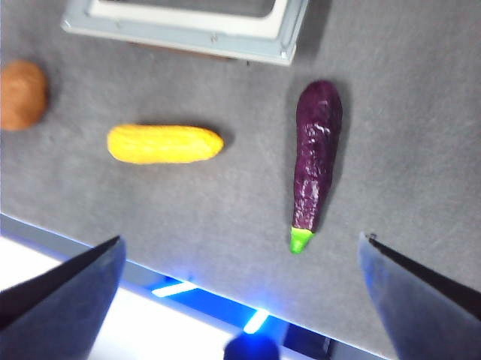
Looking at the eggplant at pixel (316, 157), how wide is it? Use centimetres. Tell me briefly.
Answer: The span of the eggplant at pixel (316, 157) from edge to edge is 3.5 cm.
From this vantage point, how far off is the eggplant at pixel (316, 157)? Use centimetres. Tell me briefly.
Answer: The camera sees the eggplant at pixel (316, 157) at a depth of 31.1 cm.
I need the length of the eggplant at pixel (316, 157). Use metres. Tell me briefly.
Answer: Lengthwise, the eggplant at pixel (316, 157) comes in at around 0.150 m.
